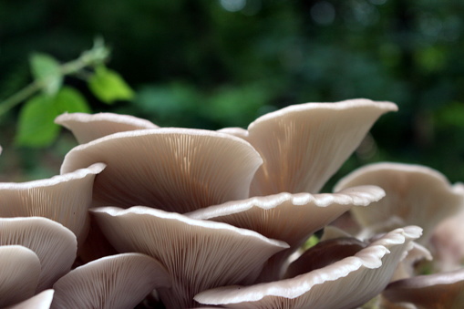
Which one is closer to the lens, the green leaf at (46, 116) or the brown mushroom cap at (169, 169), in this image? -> The brown mushroom cap.
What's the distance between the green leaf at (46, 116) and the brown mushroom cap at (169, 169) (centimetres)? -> 15.7 centimeters.
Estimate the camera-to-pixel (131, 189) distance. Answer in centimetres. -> 28.2 centimeters.
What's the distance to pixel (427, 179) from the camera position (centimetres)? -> 36.2 centimeters.
